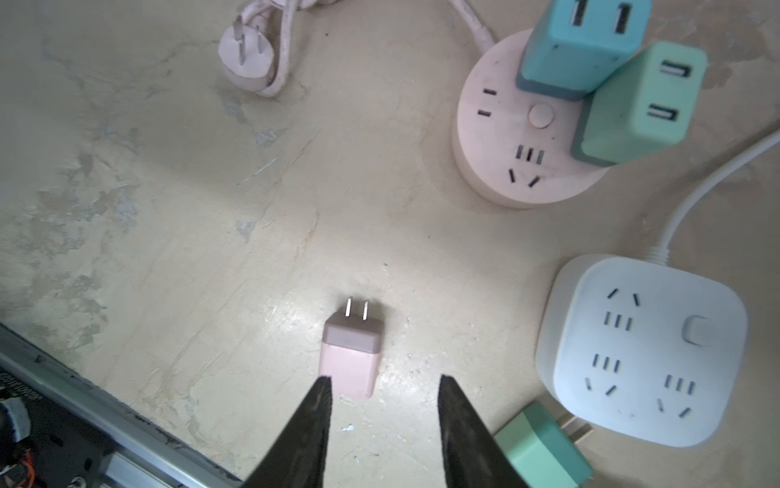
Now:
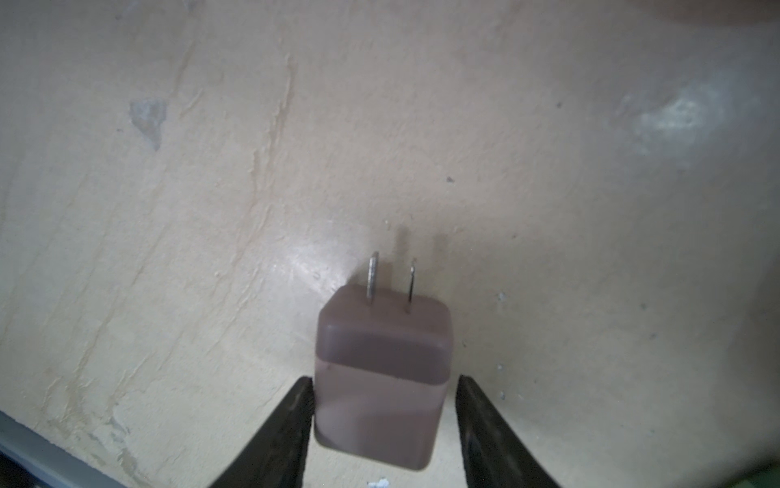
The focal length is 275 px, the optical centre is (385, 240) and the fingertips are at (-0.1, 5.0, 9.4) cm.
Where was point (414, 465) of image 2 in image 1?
[363, 395]
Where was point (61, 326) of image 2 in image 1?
[168, 335]
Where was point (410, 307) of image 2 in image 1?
[364, 322]
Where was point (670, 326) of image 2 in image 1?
[482, 333]
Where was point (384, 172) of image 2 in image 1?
[357, 259]
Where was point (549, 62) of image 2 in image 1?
[424, 220]
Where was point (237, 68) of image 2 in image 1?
[292, 210]
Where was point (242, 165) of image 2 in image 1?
[289, 253]
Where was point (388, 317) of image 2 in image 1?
[355, 325]
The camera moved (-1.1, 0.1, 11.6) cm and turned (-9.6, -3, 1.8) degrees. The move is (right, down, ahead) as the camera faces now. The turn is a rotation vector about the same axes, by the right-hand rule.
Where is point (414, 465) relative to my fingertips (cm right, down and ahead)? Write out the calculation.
Match in image 1: (363, 395)
Lens distortion: small
Corrected for the turn = (363, 395) rotated by (9.6, 3, -1.8) degrees = (382, 339)
Shift in y = 339 − 465 = -126 px
Pixels from centre = 339 − 240 = 99 px
Depth = (focal length × move down − pixels from centre × move ahead) ÷ shift = (275 × 0.1 − 99 × 11.6) ÷ (-126) = (27.5 − 1148.4) ÷ (-126) = -1120.9 ÷ (-126) = 8.9 cm
Right of the camera ≈ 0.9 cm
Down from the camera ≈ 6.8 cm
From the fingertips = (right, down, depth) − fingertips = (0.9, 6.8, 8.9) − (-0.1, 5.0, 9.4) = (1.0, 1.8, -0.5) cm
Between the fingers? maybe
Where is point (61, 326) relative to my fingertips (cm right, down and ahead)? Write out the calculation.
Match in image 1: (168, 335)
Lens distortion: small
Corrected for the turn = (168, 335) rotated by (9.6, 3, -1.8) degrees = (201, 289)
Shift in x = 201 − 61 = 140 px
Pixels from centre = 201 − 385 = -184 px
Depth = (focal length × move right − pixels from centre × move ahead) ÷ shift = (275 × (-1.1) − (-184) × 11.6) ÷ 140 = (-302.5 − (-2134.4)) ÷ 140 = 1831.9 ÷ 140 = 13.1 cm
Right of the camera ≈ -15.5 cm
Down from the camera ≈ 3.8 cm
From the fingertips = (right, down, depth) − fingertips = (-15.5, 3.8, 13.1) − (-0.1, 5.0, 9.4) = (-15.4, -1.2, 3.7) cm
Between the fingers? no
